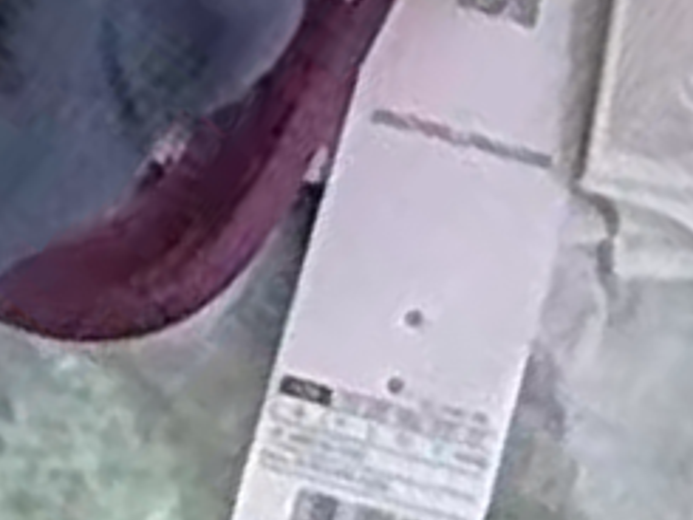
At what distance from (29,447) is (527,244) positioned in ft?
0.449

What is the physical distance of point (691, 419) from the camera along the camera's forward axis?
0.400m

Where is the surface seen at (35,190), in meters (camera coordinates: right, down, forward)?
(-0.040, -0.009, 0.281)

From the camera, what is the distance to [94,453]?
467 mm

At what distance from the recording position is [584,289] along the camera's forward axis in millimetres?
411

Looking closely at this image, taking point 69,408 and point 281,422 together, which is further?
point 69,408

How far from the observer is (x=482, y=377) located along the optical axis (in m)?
0.400

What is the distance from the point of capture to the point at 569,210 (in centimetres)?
41.2

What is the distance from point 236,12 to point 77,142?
0.087 ft

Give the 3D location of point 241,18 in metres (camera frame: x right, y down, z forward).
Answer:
(-0.014, -0.031, 0.288)

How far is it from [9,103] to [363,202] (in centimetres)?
14.9

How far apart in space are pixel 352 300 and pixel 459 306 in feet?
0.065

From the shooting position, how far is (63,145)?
0.916 ft

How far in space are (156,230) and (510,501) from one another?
0.084 metres

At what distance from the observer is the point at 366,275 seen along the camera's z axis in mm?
404

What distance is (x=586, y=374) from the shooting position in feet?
1.328

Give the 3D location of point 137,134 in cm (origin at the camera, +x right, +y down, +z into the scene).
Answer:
(-2.8, -1.7, 29.3)

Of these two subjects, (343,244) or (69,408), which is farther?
(69,408)

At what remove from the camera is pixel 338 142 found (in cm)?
41.1
